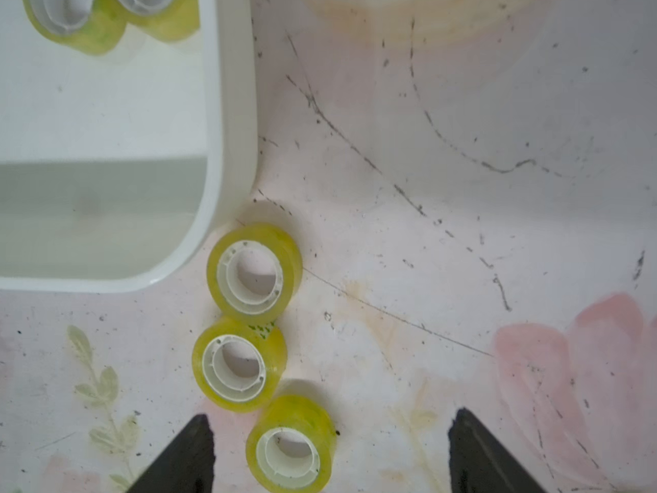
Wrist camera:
measured fingertip distance to the lowest tape roll @ x=293, y=472 (millimetres): 125
